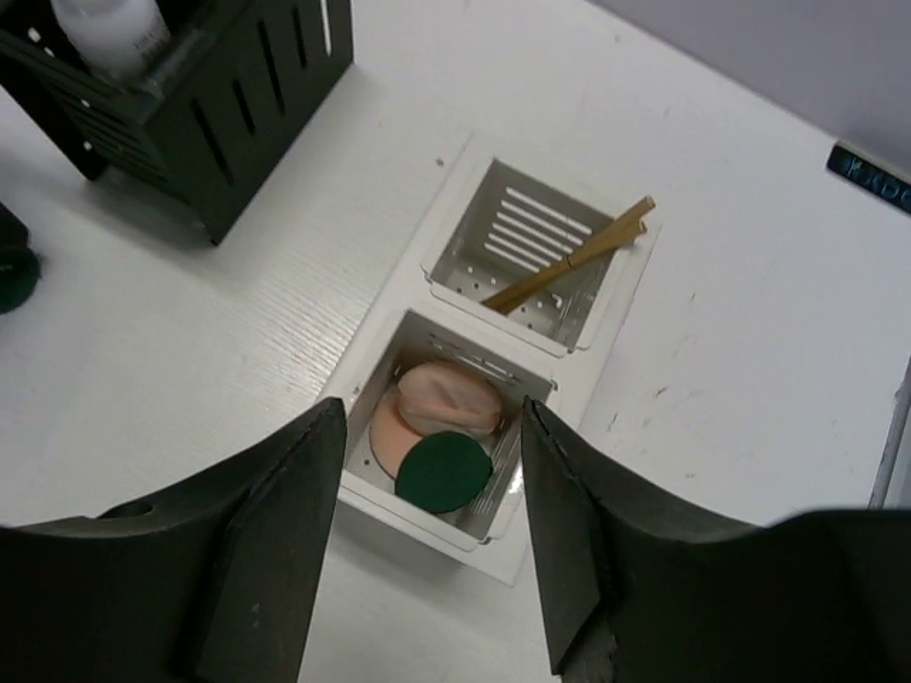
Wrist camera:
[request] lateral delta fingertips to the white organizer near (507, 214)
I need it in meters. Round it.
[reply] 0.03 m right.
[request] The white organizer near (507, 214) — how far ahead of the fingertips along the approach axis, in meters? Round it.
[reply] ~0.17 m.
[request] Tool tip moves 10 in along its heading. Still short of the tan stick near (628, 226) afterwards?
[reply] No.
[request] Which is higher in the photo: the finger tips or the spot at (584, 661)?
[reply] The finger tips.
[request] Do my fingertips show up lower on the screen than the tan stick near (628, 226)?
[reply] Yes.
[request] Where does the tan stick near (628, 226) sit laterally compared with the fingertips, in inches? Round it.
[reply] 3 in right.
